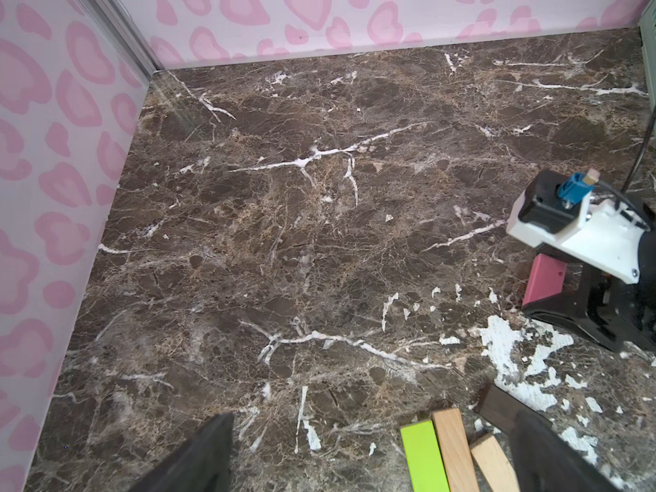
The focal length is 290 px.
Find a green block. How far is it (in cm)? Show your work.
Location: (431, 490)
Edges: (409, 469), (442, 462)
Apparent span = √((442 - 409)² + (469 - 462)²) = 34 px
Real span ≈ 2.9 cm
Distance = focal length × real span / apparent span = 290 × 2.9 / 34 = 24.7 cm
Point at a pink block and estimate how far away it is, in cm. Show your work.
Location: (545, 282)
Edges: (528, 278), (562, 287)
Apparent span = √((562 - 528)² + (287 - 278)²) = 35 px
Real span ≈ 3.4 cm
Distance = focal length × real span / apparent span = 290 × 3.4 / 35 = 28.2 cm
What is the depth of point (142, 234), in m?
0.375
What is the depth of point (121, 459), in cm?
28.5
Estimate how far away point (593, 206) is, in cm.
22.7
